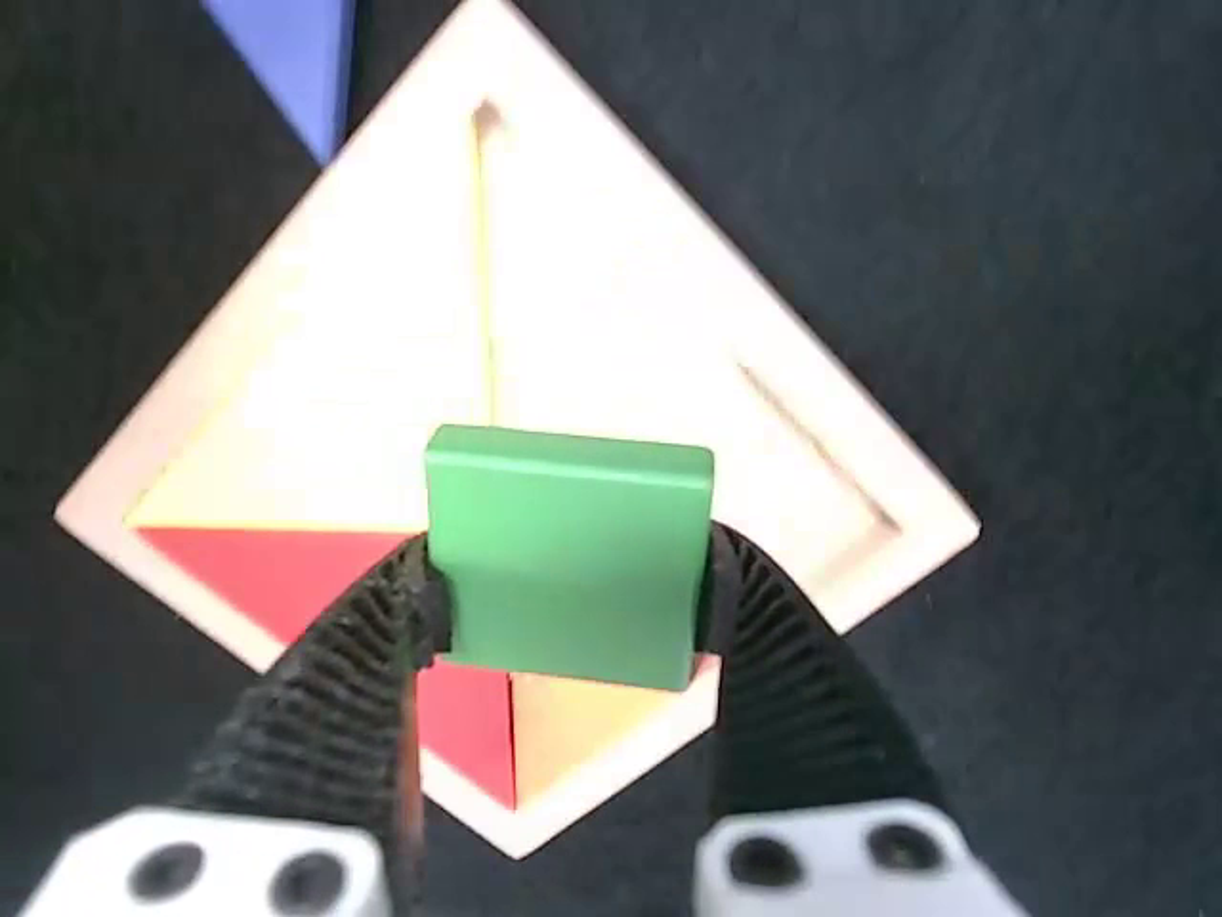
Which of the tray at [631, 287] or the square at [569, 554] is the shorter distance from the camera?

the square

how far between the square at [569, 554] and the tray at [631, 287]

0.055 metres

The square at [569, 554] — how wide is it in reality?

0.039 metres

